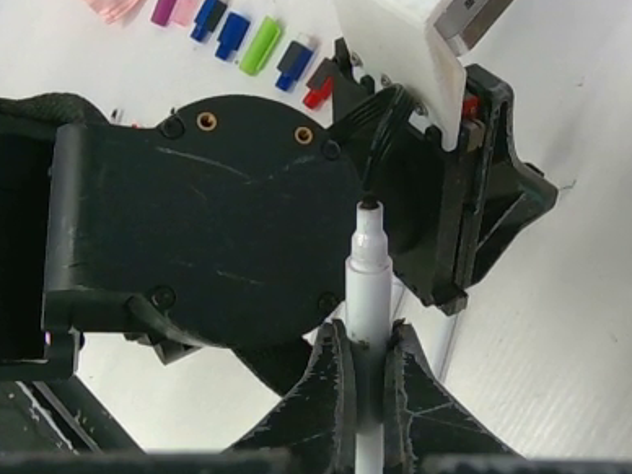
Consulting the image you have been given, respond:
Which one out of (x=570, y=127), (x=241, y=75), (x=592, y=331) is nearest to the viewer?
(x=592, y=331)

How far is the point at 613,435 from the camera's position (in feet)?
0.997

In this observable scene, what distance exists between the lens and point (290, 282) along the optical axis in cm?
14.3

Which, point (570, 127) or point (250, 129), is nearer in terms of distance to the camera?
point (250, 129)

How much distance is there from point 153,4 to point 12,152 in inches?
15.25

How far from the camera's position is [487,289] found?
0.351 metres

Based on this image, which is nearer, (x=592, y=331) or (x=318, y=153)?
(x=318, y=153)

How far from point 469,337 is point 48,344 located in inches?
9.09

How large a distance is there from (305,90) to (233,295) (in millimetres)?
319

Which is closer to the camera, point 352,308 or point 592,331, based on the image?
point 352,308

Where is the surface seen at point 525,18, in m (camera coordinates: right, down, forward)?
(0.121, -0.126, 0.361)

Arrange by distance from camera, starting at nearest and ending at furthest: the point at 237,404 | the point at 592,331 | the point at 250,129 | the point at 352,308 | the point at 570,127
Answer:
the point at 352,308 → the point at 250,129 → the point at 592,331 → the point at 570,127 → the point at 237,404

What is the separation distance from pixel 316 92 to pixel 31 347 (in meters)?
0.276

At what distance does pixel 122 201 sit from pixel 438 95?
0.346ft

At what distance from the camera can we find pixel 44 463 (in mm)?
36

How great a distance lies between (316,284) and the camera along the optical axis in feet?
0.474

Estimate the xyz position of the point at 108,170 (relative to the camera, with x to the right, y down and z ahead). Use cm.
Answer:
(-4.2, -1.4, 13.7)

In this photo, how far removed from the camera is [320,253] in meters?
0.145

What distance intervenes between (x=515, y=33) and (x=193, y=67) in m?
0.247

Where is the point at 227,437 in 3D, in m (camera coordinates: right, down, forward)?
(-0.059, 0.135, 0.432)

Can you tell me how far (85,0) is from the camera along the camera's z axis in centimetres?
53.0

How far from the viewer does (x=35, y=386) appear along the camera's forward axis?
54.9 centimetres

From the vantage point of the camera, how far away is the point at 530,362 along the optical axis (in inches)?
13.05
